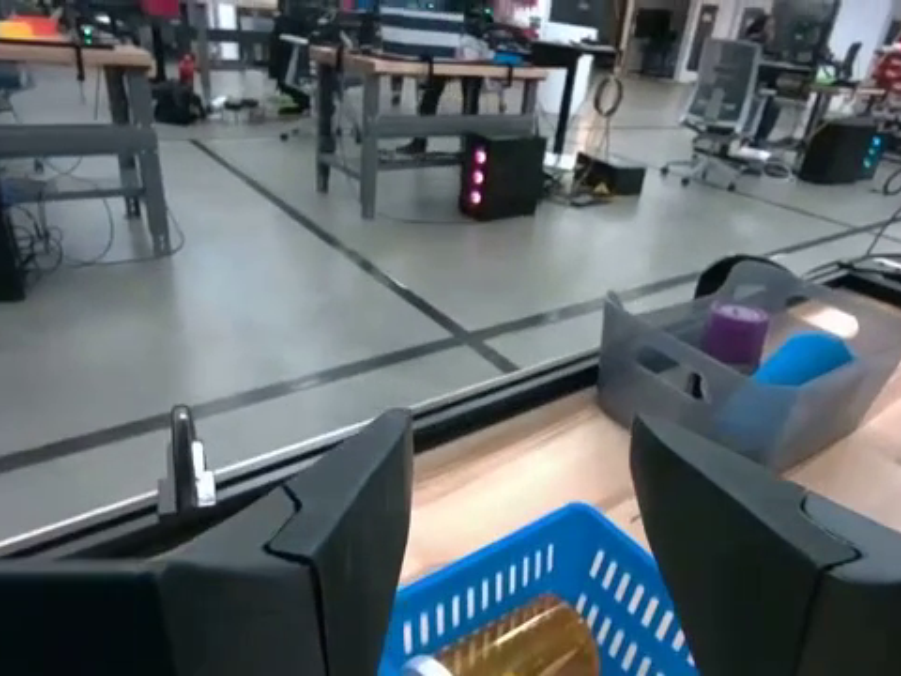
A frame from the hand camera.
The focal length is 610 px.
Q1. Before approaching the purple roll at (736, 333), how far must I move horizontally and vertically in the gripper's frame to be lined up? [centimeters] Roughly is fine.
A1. right 19 cm and down 9 cm

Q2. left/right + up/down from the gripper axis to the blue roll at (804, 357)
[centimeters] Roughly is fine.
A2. right 20 cm and down 8 cm

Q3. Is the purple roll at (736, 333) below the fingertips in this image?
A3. no

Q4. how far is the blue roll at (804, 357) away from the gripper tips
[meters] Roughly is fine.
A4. about 0.34 m

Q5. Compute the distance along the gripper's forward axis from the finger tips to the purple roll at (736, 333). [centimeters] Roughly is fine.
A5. about 34 cm

